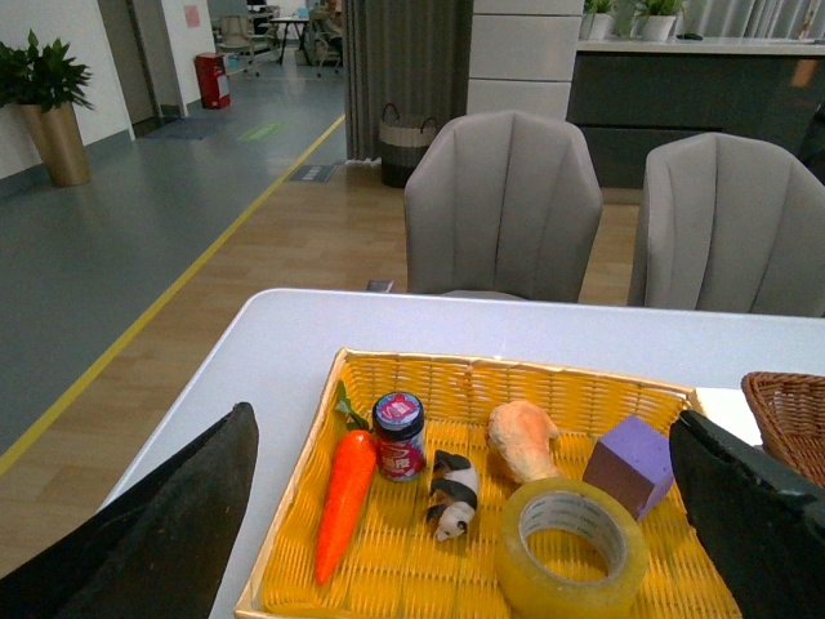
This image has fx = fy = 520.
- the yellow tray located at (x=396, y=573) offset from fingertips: left: 0.021m, down: 0.315m and forward: 0.176m
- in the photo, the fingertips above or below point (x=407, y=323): below
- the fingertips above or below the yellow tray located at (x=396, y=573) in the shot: above
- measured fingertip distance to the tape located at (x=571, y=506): 0.371m
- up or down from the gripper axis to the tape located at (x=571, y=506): down
